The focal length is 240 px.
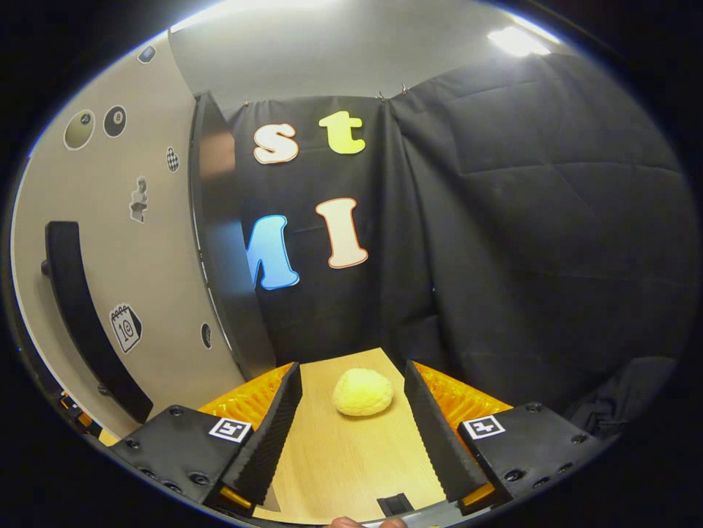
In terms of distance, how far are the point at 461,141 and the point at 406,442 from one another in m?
1.017

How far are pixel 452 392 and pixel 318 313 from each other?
767 millimetres

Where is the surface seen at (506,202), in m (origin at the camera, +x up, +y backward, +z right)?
(0.213, -0.572, 0.469)

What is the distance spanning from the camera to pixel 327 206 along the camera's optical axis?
0.823 m

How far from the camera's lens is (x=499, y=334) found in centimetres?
63.4

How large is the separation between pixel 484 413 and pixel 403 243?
838mm

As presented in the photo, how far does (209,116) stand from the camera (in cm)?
30.3

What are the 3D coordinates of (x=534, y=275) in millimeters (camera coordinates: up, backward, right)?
(-34, -533, 543)

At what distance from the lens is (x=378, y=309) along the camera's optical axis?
0.918 m

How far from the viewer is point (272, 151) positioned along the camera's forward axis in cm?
74.0

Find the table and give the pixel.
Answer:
(335, 458)

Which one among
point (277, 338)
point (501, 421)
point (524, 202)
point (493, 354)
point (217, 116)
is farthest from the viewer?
point (277, 338)

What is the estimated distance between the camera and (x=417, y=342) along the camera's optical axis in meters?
0.909

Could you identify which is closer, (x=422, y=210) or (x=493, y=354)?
(x=493, y=354)

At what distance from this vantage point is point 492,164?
0.579 meters

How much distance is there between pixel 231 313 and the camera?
35.8cm

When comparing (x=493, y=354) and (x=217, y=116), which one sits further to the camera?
(x=493, y=354)

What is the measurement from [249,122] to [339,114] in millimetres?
392

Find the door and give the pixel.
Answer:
(122, 242)
